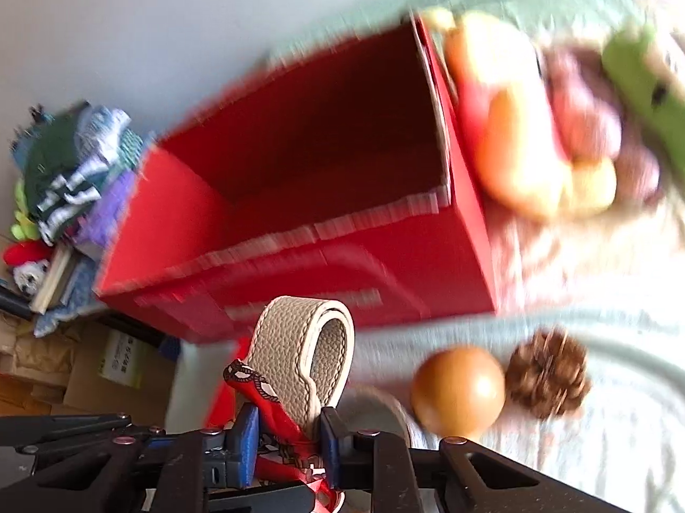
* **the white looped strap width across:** 4 cm
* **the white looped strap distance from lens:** 13 cm
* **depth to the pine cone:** 17 cm
